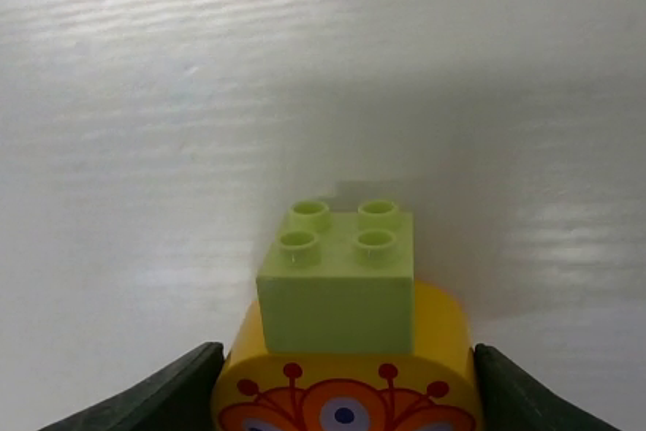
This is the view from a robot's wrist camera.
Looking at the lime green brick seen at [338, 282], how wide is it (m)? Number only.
0.030
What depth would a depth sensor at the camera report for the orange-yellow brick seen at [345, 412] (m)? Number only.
0.126
